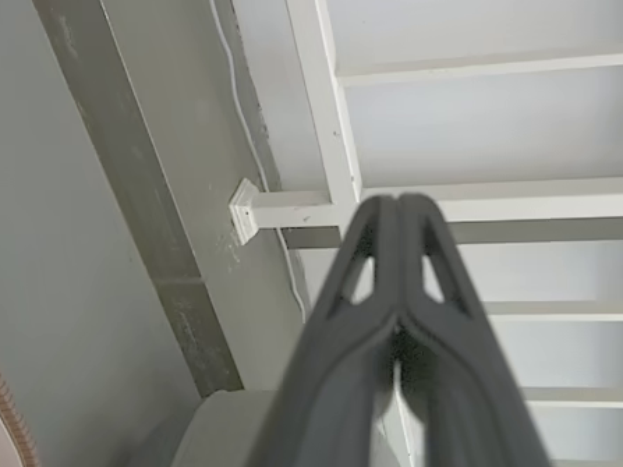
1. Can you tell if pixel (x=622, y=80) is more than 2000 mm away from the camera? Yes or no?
no
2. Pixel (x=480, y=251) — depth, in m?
1.157 m
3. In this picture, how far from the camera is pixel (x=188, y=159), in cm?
86.7 cm
